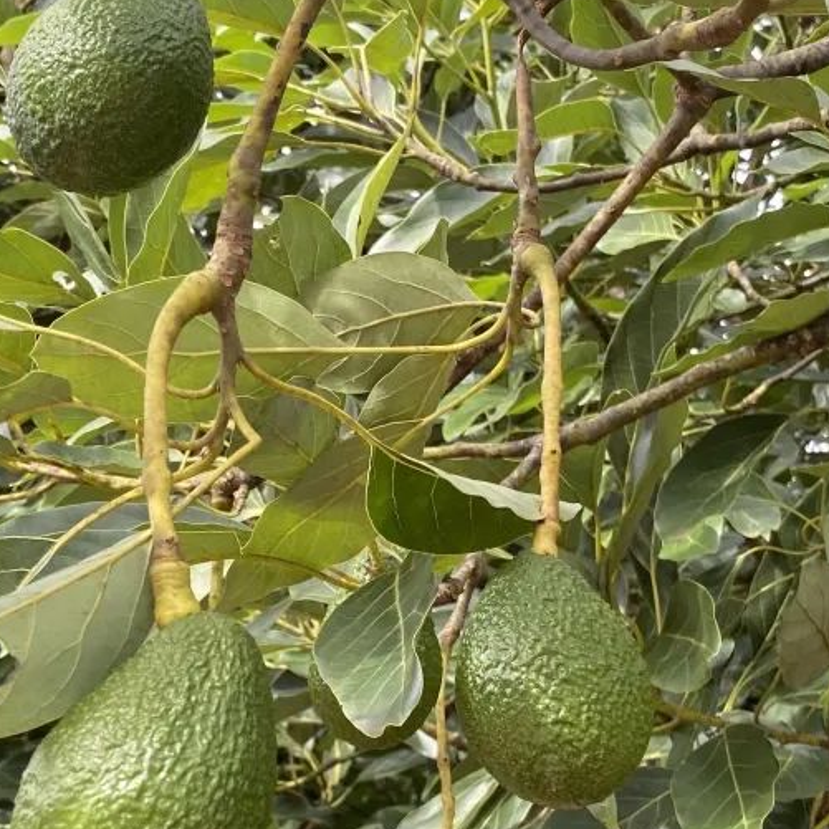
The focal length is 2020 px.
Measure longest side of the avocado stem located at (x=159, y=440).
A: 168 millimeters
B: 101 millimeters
B
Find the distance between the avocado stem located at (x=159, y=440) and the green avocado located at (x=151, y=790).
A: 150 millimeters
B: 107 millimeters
B
